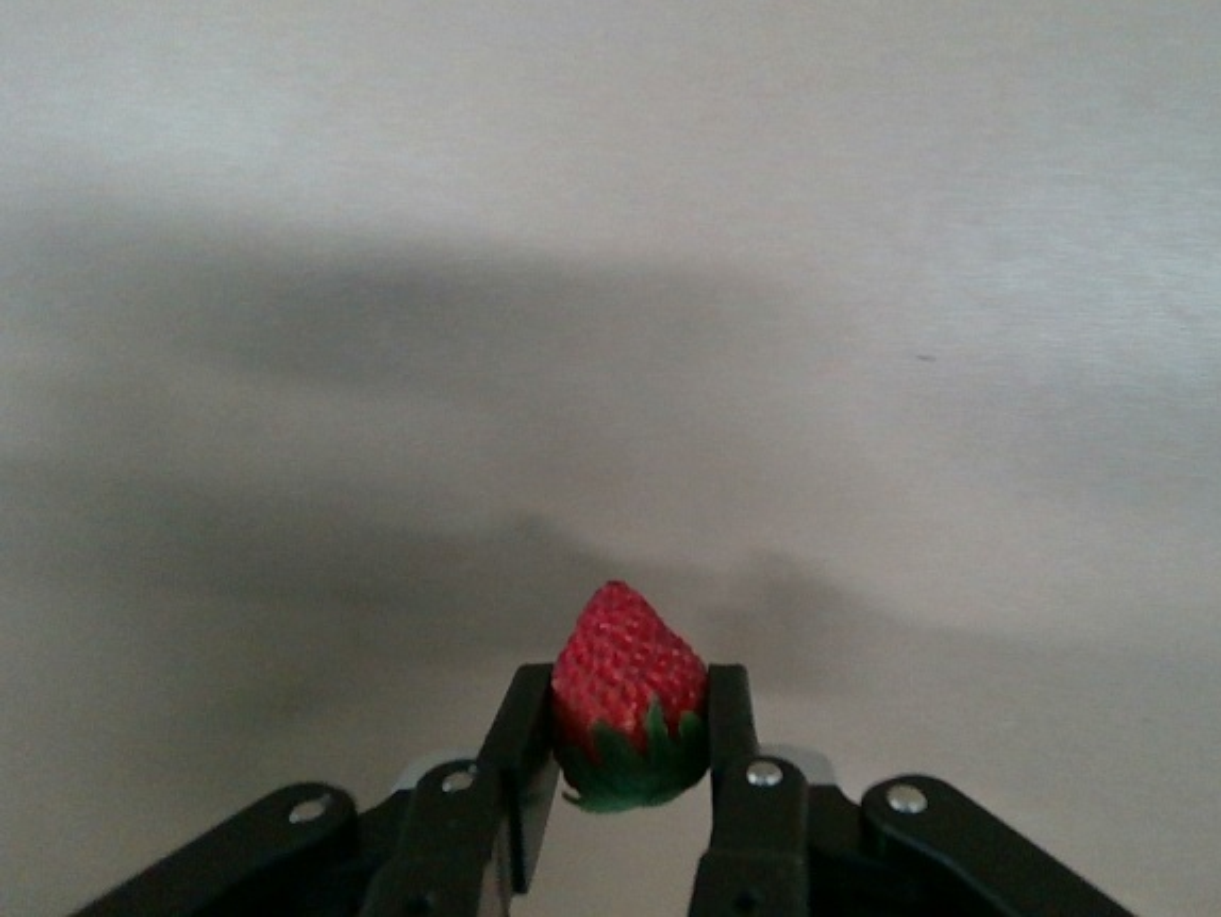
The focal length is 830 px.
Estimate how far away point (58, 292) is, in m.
0.22
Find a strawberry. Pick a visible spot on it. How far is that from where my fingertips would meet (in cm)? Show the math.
Where the fingertips would meet: pixel (631, 709), depth: about 16.4 cm
Strawberry: pixel (630, 684), depth: about 14.1 cm
Forward = object depth - fingertip depth = 14.1 - 16.4 = -2.3 cm
Right of the fingertips: about 0.1 cm
Down from the fingertips: about -1.3 cm
Distance = sqrt(forward^2 + right^2 + down^2) = sqrt((-2.3)^2 + 0.1^2 + (-1.3)^2) = 2.6 cm
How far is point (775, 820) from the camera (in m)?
0.11
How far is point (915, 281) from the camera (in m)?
0.19
